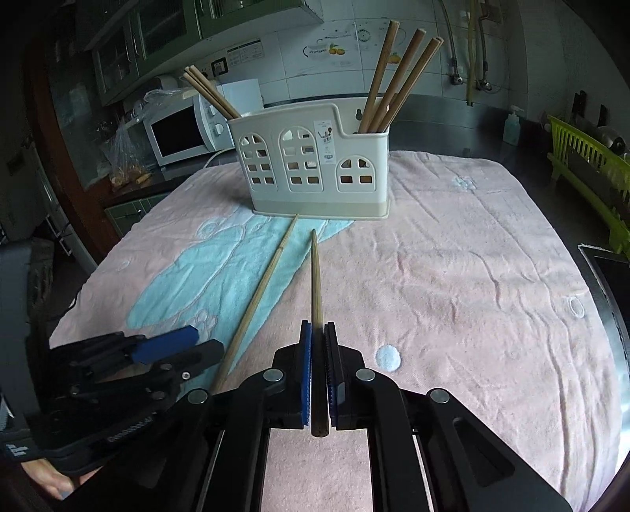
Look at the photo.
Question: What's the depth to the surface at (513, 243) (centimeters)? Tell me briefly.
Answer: Maybe 21.9 cm.

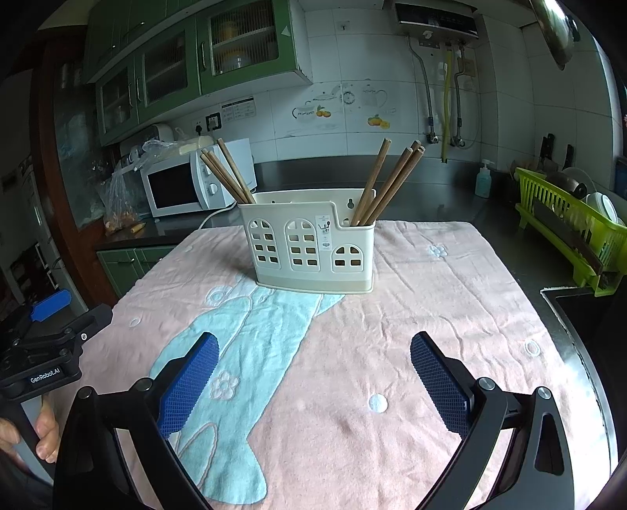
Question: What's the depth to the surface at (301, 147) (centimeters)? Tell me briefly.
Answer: Maybe 101.1 cm.

